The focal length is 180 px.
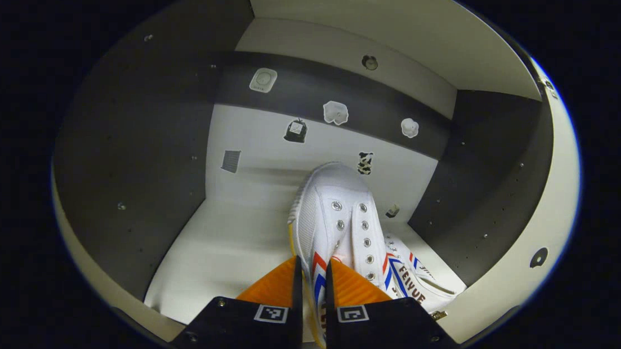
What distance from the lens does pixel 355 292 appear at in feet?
0.25

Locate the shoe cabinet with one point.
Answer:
(135, 145)

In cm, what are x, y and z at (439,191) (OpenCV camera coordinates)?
(29.5, 4.1, 33.0)

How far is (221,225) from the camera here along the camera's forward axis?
9.95 inches

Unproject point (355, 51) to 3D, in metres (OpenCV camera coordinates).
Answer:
(0.071, -0.226, 0.215)

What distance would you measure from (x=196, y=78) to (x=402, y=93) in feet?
1.04

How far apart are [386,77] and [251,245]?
375 millimetres

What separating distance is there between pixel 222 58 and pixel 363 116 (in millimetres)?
249

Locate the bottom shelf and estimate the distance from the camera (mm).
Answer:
[225,240], 228 mm

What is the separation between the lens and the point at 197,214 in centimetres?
25.7

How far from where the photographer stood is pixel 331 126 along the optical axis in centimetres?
26.5

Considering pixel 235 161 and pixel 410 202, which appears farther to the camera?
pixel 410 202

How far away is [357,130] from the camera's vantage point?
273 mm

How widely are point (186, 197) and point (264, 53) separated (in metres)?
0.27

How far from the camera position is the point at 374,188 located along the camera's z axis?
1.064ft

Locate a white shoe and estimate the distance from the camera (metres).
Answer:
[328,212], 0.166 metres

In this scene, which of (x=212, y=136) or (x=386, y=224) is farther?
(x=386, y=224)

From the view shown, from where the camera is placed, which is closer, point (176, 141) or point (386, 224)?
point (176, 141)

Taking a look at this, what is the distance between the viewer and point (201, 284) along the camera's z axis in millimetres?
143

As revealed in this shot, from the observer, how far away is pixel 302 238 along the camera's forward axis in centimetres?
14.3
